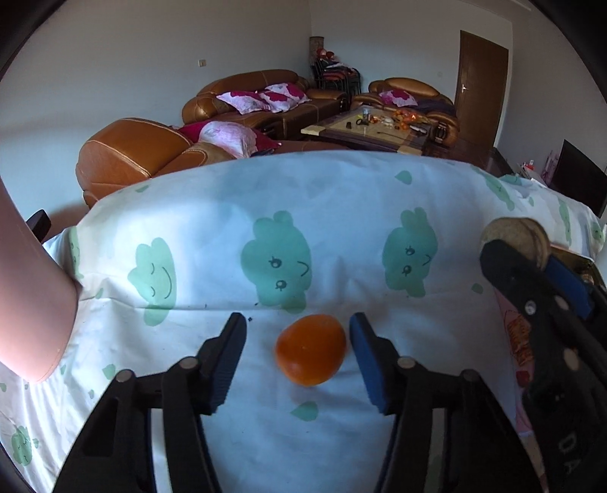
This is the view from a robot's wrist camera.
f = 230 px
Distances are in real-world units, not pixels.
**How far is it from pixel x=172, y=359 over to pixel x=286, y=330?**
8.0 cm.

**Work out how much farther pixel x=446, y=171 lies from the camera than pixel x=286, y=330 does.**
3.8 cm.

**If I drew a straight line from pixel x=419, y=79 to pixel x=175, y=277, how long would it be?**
434.9 cm.

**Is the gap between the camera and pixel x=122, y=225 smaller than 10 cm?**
No.

